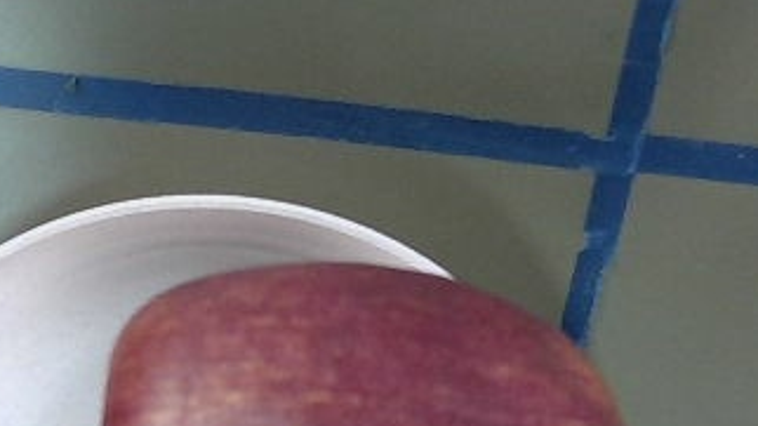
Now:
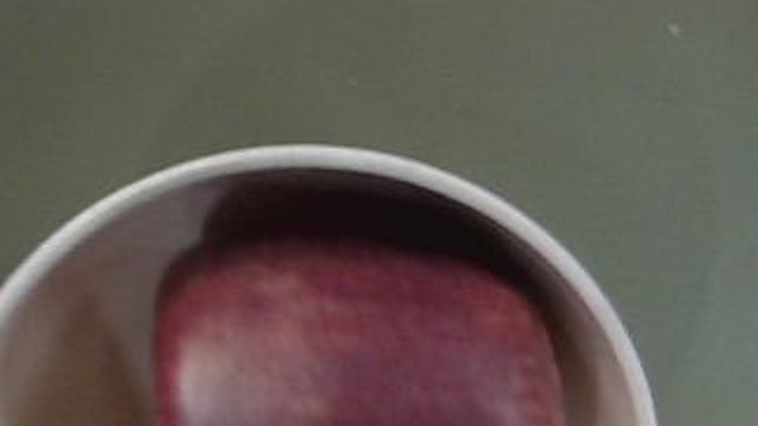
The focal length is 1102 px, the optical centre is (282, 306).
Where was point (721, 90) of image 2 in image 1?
out of view
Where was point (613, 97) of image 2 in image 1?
out of view
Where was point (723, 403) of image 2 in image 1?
out of view
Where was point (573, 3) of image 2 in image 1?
out of view
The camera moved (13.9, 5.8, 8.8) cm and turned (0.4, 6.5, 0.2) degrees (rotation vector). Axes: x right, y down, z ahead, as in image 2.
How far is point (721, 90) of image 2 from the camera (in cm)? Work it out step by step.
Same point in image 1: out of view, so can't triangulate
Depth ≈ 24.0 cm
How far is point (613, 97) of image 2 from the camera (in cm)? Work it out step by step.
Same point in image 1: out of view, so can't triangulate
Depth ≈ 23.8 cm
